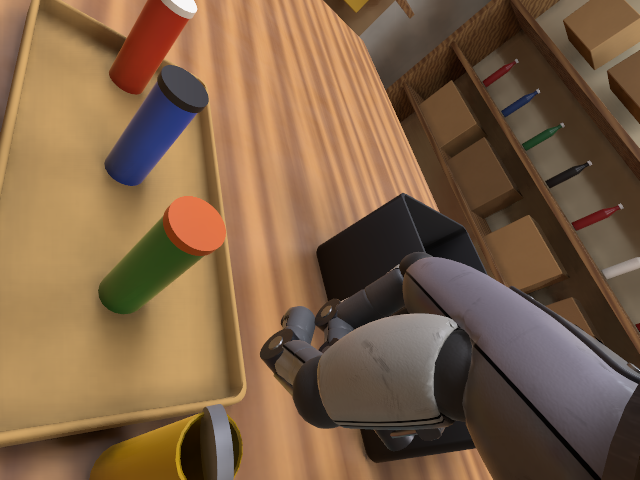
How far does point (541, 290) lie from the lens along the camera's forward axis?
2.655 meters

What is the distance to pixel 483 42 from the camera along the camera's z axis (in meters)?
3.148

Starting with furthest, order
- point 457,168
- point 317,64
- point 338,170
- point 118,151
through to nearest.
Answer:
point 457,168 > point 317,64 > point 338,170 > point 118,151

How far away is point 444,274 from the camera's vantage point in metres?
0.098

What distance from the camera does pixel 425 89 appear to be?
11.414 feet

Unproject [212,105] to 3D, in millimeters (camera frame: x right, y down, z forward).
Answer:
(-108, -135, 361)

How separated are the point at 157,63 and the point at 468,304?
283 mm

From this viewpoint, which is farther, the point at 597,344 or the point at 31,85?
the point at 31,85

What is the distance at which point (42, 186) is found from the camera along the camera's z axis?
20.1cm

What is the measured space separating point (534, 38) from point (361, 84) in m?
2.860

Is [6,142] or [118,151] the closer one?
[6,142]

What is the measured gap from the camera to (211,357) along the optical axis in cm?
22.6

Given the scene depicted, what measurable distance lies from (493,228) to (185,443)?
125.71 inches

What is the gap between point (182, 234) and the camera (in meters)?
0.151

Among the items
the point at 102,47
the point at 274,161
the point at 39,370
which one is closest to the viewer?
the point at 39,370

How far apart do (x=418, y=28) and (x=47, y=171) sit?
4.195 metres

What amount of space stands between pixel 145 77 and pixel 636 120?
326.2cm

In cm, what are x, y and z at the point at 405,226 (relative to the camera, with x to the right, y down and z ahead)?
(7.2, -1.1, 30.1)

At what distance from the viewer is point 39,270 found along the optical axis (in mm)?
181

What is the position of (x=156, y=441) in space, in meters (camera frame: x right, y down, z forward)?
(-0.059, 0.073, 0.129)

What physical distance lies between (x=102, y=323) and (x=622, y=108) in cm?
339.2

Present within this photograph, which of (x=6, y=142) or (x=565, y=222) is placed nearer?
(x=6, y=142)

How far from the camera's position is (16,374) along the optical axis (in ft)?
0.513
